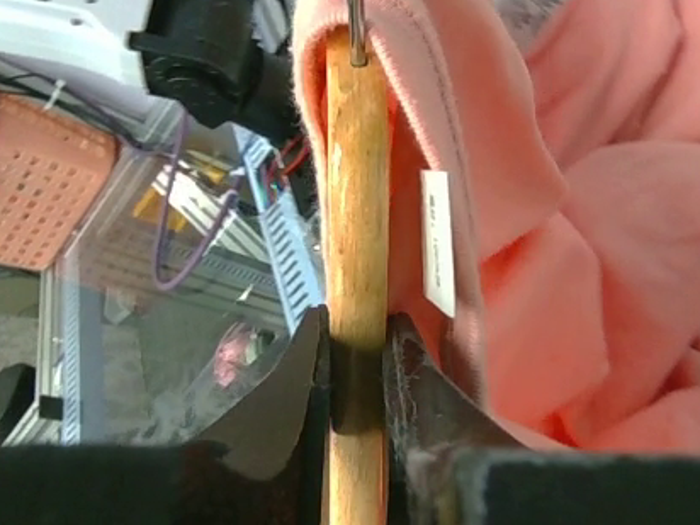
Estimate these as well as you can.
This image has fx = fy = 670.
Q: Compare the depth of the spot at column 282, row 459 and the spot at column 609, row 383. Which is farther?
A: The spot at column 609, row 383
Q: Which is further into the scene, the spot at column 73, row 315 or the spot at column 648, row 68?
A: The spot at column 73, row 315
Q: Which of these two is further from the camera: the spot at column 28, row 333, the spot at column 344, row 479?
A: The spot at column 28, row 333
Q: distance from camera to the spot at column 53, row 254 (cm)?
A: About 94.8 cm
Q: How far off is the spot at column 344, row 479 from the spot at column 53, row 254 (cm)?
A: About 92.0 cm
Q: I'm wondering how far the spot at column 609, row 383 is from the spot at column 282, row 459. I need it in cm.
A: About 20.6 cm
